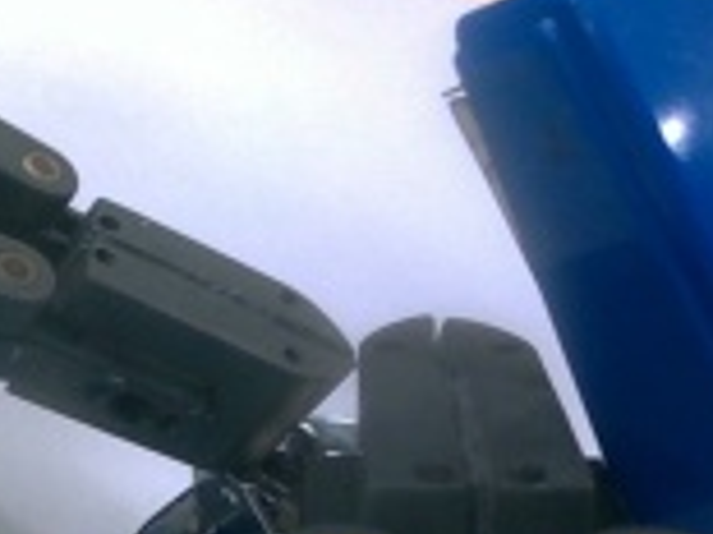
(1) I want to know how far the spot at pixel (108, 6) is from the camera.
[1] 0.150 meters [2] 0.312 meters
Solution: 2
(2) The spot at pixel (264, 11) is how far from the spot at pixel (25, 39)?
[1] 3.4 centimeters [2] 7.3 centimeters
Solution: 2
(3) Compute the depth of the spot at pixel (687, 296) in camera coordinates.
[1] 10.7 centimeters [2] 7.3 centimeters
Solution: 2
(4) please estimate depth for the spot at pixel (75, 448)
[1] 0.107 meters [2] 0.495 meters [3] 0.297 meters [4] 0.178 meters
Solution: 4
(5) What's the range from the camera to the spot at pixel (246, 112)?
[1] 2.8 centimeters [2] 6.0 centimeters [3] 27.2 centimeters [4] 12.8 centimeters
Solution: 3
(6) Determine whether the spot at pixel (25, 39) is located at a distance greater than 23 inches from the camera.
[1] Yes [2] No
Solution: 2
